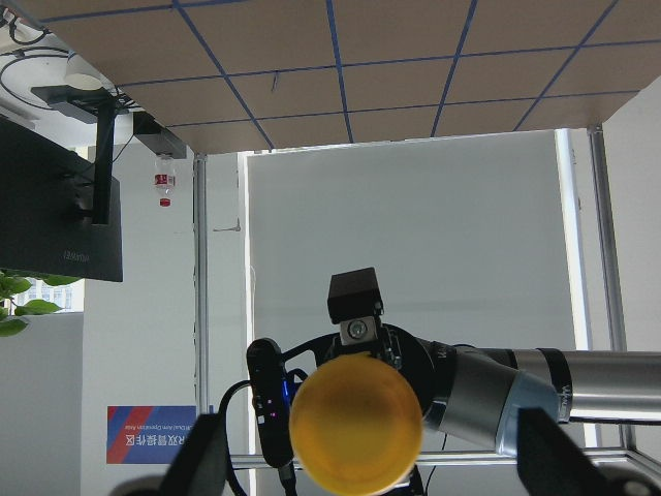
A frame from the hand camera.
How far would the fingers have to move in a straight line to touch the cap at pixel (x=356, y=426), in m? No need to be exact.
0.08m

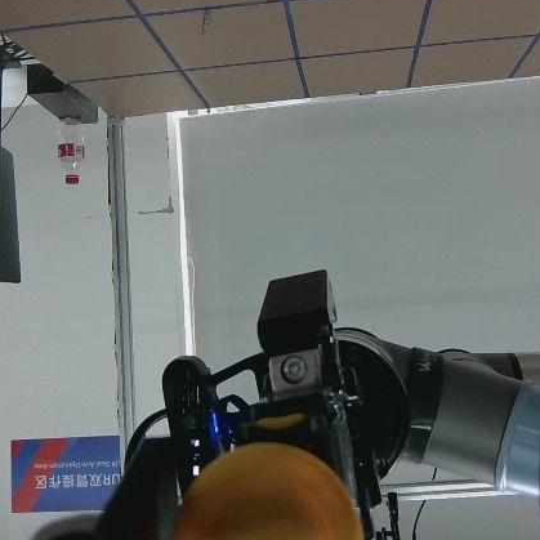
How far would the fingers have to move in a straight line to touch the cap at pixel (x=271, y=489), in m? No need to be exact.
0.03m

